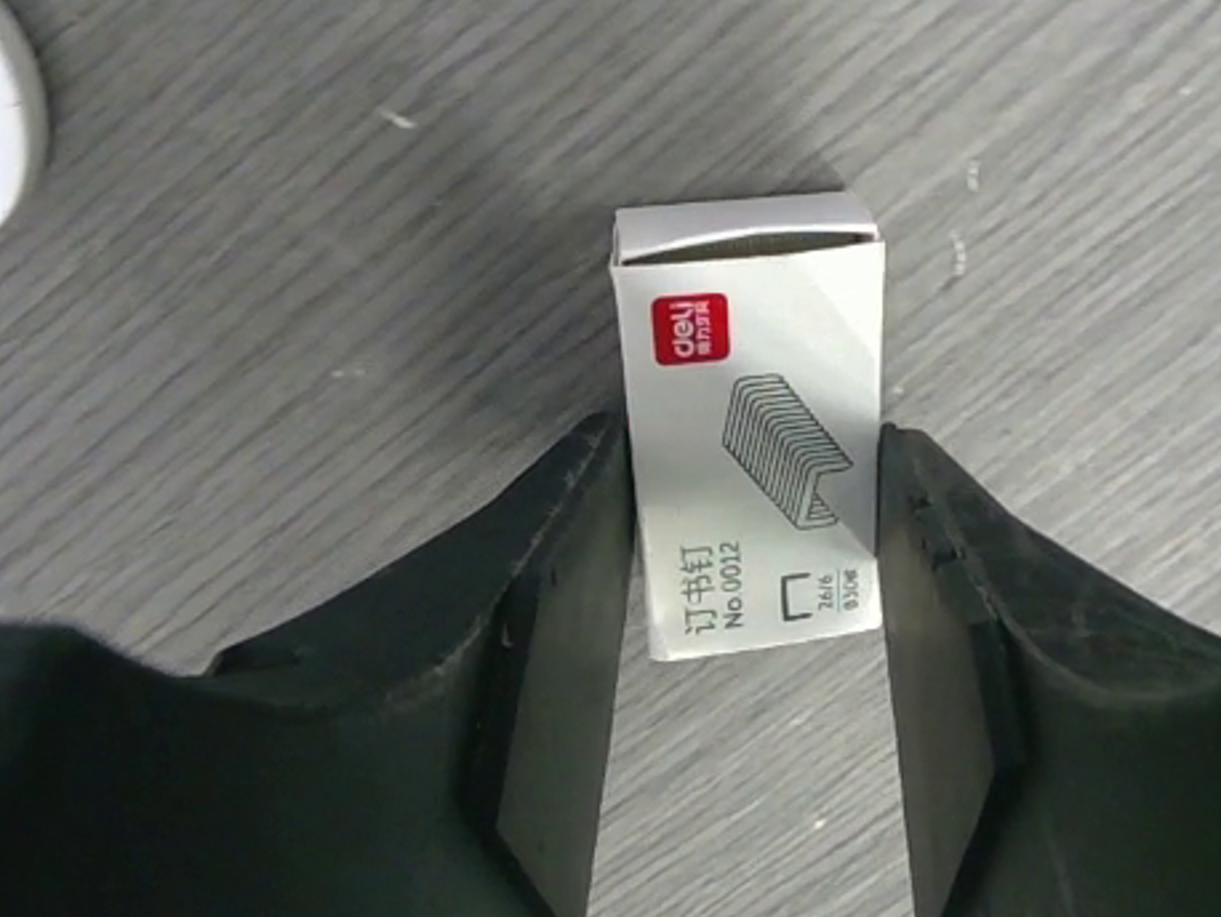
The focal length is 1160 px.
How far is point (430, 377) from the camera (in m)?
0.142
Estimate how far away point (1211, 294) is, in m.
0.161
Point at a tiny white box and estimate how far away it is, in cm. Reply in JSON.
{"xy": [742, 273], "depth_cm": 12.8}
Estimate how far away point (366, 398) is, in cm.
14.2
